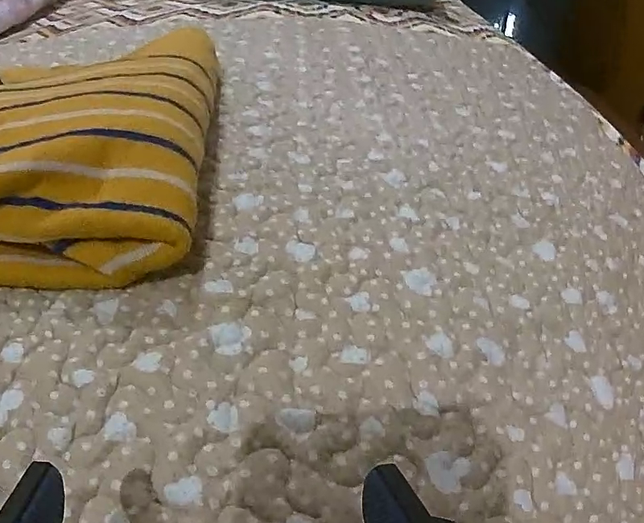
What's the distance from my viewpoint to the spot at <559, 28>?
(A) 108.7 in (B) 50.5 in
A
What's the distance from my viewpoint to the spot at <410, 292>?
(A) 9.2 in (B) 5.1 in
A
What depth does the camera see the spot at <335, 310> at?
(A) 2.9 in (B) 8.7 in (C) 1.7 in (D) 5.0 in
B
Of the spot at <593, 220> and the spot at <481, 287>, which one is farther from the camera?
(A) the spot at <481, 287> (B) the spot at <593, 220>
B
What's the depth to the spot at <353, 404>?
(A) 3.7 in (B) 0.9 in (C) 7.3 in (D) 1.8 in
C
